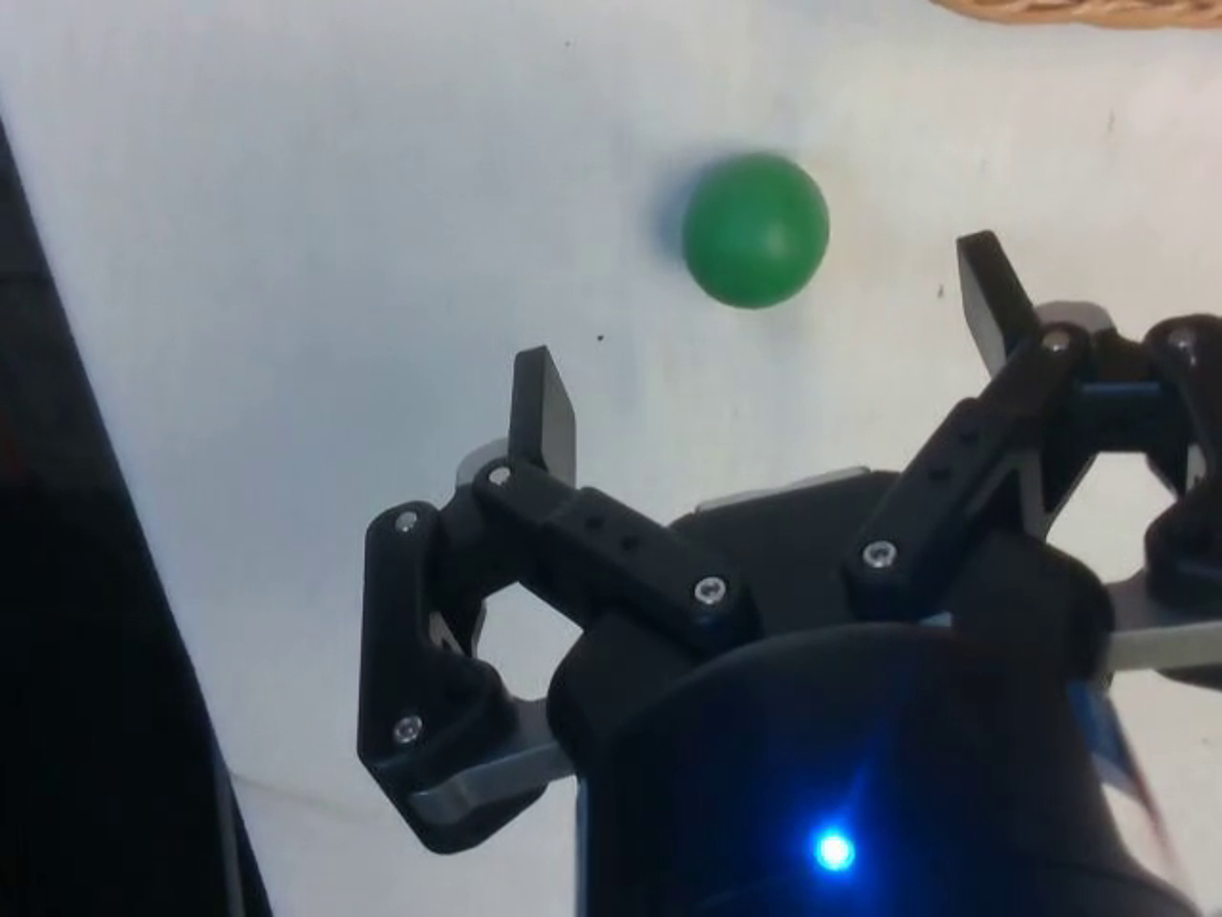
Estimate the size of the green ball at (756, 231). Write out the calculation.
Real size ≈ 4.2 cm
Opposite edges: (756, 155), (756, 306)
Size in the image = 306 − 155 = 151 px
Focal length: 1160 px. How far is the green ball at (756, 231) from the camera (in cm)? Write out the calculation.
Depth = focal length × real size / size in the image = 1160 × 4.2 / 151 = 32.3 cm
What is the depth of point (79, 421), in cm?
140.5
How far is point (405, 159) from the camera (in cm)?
35.3
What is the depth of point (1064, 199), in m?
0.354
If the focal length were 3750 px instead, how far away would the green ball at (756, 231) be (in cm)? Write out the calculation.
Depth = focal length × real size / size in the image = 3750 × 4.2 / 151 = 104.3 cm
